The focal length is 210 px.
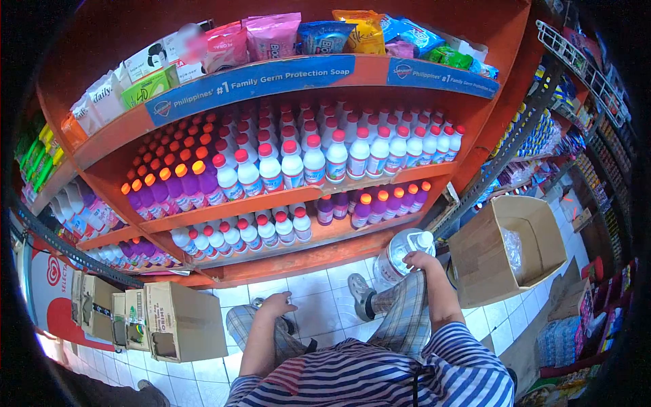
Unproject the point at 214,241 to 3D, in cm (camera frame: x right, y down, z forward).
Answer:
(-35.2, 11.5, 56.9)

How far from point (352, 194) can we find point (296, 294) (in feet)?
1.868

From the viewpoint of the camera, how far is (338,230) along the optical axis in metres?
0.730

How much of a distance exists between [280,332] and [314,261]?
18.73 inches

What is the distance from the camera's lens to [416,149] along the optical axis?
44.6 cm

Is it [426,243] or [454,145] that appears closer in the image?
[454,145]

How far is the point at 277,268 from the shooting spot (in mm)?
932

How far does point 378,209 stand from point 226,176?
473 mm

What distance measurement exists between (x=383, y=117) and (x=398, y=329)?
0.538 meters

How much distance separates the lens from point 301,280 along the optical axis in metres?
0.961

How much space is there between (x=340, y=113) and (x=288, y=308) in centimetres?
54.2

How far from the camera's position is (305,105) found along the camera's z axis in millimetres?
469

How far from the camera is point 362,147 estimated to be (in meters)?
0.419

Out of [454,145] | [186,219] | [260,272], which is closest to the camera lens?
[186,219]

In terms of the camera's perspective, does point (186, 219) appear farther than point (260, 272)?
No

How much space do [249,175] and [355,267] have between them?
2.592ft

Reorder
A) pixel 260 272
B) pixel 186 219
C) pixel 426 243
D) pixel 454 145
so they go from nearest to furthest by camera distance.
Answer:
1. pixel 186 219
2. pixel 454 145
3. pixel 426 243
4. pixel 260 272

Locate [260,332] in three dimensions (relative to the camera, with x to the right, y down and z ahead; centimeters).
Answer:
(-15.9, 30.2, 40.4)

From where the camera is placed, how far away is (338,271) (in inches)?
39.77

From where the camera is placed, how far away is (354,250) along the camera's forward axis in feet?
3.186

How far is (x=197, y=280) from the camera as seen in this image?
790mm

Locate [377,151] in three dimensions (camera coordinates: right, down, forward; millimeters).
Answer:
(108, -116, 434)

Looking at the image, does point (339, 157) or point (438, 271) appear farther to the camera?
point (438, 271)
